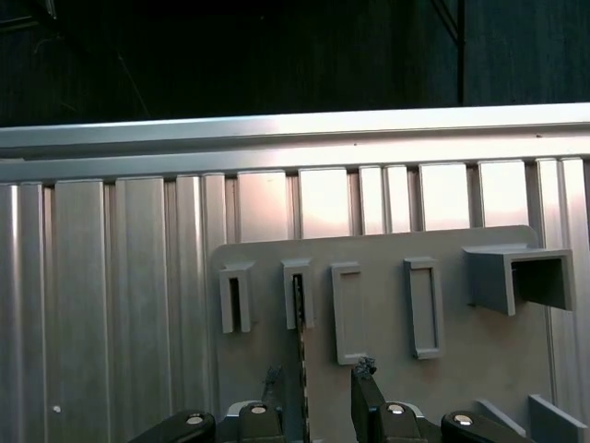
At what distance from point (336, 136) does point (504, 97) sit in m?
1.095

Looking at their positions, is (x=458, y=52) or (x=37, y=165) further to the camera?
(x=458, y=52)

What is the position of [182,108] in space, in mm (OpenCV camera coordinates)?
(-323, -345, 1063)

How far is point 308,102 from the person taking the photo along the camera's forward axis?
1070mm

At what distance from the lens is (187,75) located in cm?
106.8

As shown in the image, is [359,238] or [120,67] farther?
[120,67]

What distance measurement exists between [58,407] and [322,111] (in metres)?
0.987

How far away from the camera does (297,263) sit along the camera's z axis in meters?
0.217

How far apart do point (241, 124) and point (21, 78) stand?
1.192 metres

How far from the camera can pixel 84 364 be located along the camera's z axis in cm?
23.0

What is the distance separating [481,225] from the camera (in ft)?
0.785

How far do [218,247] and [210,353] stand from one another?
0.068 metres

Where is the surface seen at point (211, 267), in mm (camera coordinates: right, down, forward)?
(-52, 26, 232)

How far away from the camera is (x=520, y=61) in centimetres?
110.1

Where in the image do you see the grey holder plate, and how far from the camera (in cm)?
[460,351], 22.9 cm

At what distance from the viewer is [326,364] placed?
22.7 cm

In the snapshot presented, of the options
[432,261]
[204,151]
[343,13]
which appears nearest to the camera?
[432,261]

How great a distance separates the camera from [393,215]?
0.779 ft
